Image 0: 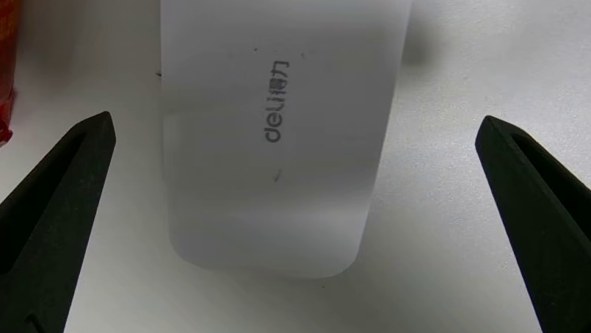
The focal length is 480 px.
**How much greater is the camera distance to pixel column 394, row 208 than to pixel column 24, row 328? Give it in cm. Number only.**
11.3

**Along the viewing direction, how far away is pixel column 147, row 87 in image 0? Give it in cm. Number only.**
16.3

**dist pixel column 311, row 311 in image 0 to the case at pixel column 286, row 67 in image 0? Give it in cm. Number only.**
12.8

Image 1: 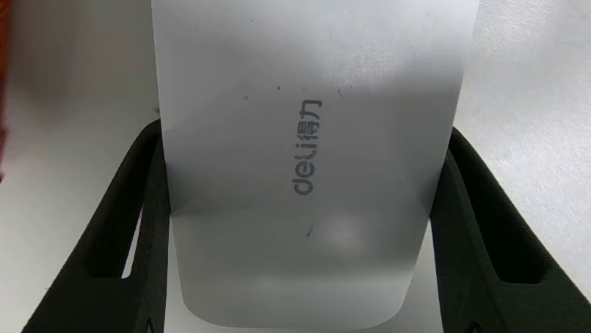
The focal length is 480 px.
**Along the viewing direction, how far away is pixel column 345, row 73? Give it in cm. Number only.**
10.6

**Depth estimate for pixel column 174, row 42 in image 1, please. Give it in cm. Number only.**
10.2

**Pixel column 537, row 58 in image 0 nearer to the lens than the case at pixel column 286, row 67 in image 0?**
no

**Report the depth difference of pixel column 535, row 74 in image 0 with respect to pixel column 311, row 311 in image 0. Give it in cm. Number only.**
-4.7

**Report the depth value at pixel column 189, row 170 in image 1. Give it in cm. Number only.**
11.7

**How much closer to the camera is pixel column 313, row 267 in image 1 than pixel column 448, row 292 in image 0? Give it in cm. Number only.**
7.3

